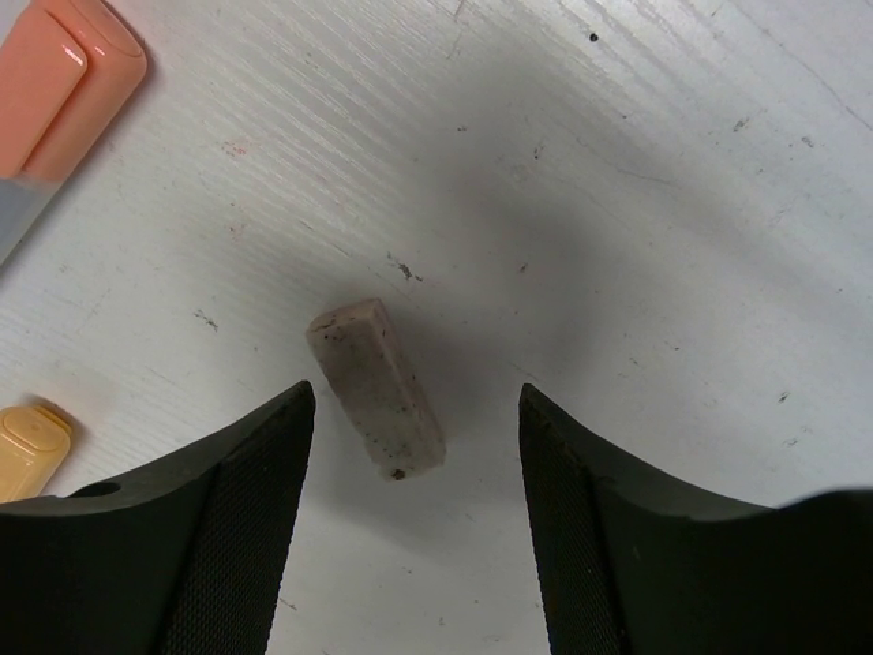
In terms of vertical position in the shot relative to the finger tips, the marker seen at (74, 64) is further up.
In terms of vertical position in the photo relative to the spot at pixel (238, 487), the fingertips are further up.
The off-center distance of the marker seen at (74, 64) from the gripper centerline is 0.070 m to the left.
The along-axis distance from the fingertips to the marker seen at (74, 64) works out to 0.032 m.
